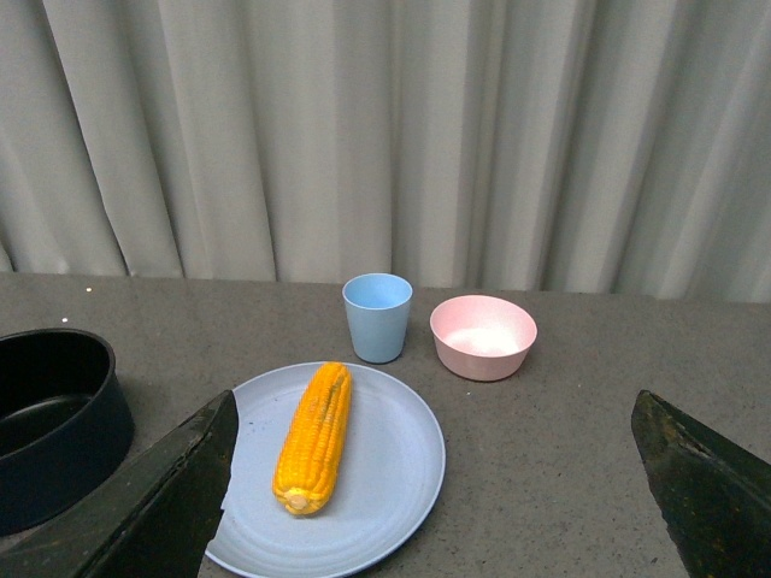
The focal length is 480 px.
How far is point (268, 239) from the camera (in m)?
0.698
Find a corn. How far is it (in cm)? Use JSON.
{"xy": [315, 437], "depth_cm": 39.1}
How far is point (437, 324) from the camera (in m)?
0.573
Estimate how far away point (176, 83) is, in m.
0.560
